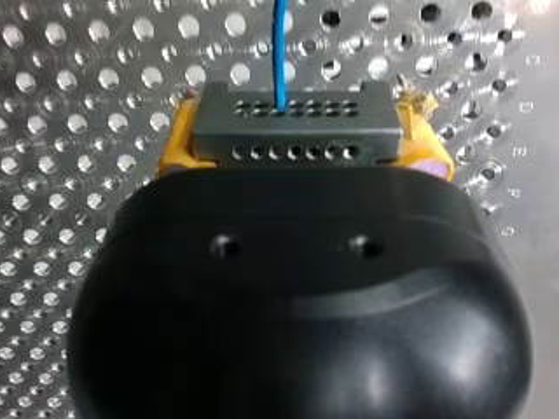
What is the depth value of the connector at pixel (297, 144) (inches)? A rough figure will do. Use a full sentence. Along the camera's viewing axis, the connector at pixel (297, 144) is 5 inches out.
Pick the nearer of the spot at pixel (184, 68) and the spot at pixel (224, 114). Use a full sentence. Depth-wise, of the spot at pixel (184, 68) and the spot at pixel (224, 114), the nearer is the spot at pixel (224, 114).
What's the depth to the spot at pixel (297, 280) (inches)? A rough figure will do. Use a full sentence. The distance from the camera to the spot at pixel (297, 280) is 3 inches.
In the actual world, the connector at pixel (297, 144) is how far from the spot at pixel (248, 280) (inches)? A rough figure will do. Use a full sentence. The connector at pixel (297, 144) and the spot at pixel (248, 280) are 2 inches apart.
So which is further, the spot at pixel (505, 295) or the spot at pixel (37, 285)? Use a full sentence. Of the spot at pixel (505, 295) and the spot at pixel (37, 285), the more remote from the camera is the spot at pixel (37, 285).
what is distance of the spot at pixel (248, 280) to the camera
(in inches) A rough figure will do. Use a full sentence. The distance from the camera to the spot at pixel (248, 280) is 3 inches.
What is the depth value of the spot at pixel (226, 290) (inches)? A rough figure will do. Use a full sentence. The distance from the camera to the spot at pixel (226, 290) is 3 inches.
